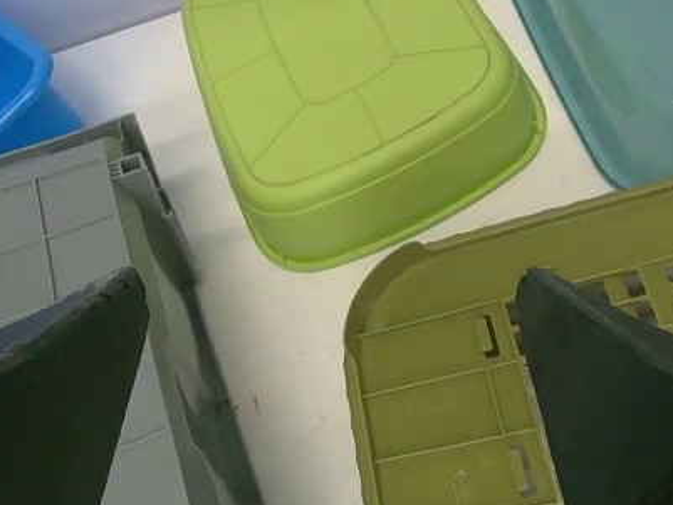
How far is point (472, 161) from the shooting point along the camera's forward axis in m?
0.497

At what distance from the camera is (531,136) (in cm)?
51.5

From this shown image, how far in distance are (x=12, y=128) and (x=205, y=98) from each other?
0.597 ft

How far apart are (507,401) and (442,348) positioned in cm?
4.0

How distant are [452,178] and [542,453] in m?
0.254

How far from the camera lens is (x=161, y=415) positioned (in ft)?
1.127

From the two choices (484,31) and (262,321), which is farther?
(262,321)

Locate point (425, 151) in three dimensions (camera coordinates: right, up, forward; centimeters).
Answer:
(6.5, 7.4, 47.6)

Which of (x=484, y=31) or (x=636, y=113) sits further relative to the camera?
(x=484, y=31)

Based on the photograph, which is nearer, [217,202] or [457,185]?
[457,185]

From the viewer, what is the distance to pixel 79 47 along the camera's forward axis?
0.774 metres

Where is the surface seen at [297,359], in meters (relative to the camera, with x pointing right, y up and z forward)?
(-0.030, -0.083, 0.516)

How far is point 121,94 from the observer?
0.715 meters

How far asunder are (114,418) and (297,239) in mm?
389

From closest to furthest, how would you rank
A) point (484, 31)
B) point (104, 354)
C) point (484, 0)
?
point (104, 354) → point (484, 31) → point (484, 0)

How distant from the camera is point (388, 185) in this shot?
48.7cm

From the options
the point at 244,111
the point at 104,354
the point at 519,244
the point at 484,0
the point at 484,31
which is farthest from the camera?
the point at 484,0

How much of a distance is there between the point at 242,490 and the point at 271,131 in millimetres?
269

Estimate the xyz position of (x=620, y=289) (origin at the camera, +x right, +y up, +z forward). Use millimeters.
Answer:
(135, -17, 311)

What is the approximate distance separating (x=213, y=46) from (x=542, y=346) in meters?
0.515

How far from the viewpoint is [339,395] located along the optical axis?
1.619 feet

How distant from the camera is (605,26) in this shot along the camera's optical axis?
0.463 meters

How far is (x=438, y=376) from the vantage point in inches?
12.71
